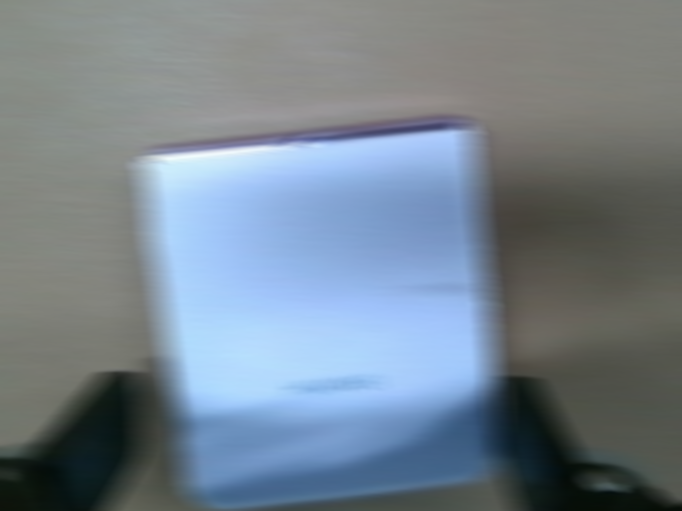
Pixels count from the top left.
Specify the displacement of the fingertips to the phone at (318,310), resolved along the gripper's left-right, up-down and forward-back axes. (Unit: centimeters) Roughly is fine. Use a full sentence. To land the fingertips on the phone at (318,310), translate the gripper 0 cm to the left, 3 cm up and 2 cm back.
